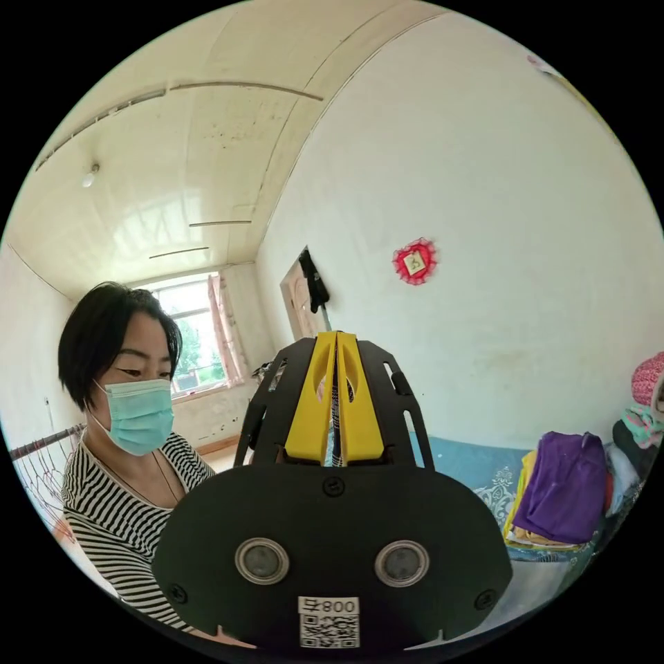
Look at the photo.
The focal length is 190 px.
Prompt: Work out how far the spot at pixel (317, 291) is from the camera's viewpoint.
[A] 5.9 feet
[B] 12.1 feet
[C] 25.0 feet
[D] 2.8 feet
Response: [A] 5.9 feet

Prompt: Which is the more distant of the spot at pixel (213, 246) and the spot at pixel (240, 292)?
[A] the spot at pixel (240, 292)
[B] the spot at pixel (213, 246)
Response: [A] the spot at pixel (240, 292)

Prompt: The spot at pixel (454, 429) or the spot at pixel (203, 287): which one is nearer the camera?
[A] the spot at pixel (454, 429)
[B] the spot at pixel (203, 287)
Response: [A] the spot at pixel (454, 429)

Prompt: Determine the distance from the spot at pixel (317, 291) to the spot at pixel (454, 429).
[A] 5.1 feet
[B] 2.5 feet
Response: [A] 5.1 feet

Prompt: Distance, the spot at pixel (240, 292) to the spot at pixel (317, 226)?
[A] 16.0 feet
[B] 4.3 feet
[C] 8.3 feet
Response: [C] 8.3 feet

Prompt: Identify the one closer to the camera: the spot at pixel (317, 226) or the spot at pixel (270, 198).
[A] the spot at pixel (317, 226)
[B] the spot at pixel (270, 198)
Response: [A] the spot at pixel (317, 226)

